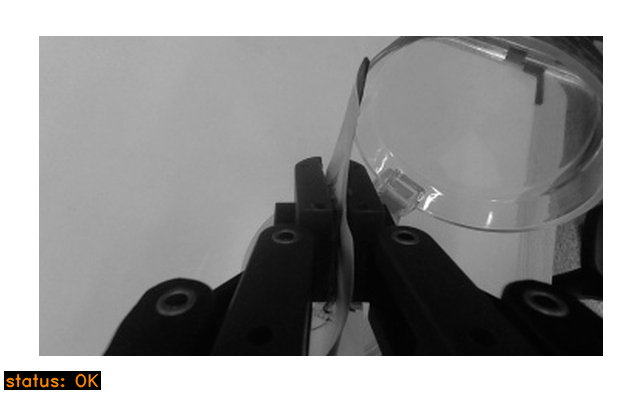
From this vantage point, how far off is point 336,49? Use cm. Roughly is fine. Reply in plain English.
Point 336,49 has a depth from the camera of 29 centimeters.
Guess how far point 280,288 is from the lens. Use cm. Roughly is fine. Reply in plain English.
The depth of point 280,288 is 6 centimeters.
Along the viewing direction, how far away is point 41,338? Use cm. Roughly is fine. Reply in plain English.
The camera's distance to point 41,338 comes out to 20 centimeters.
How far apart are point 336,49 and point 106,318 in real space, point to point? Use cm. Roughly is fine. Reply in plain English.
The actual distance between point 336,49 and point 106,318 is close to 27 centimeters.
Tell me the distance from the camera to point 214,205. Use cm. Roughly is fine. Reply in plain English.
By my estimate, point 214,205 is 24 centimeters from the camera.
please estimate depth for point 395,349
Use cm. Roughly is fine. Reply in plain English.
Point 395,349 sits 7 centimeters from the camera.
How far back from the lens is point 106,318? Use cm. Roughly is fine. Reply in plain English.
The image puts point 106,318 at a depth of 21 centimeters.
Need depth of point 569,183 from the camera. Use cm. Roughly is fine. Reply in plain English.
The scene depth at point 569,183 is 11 centimeters.
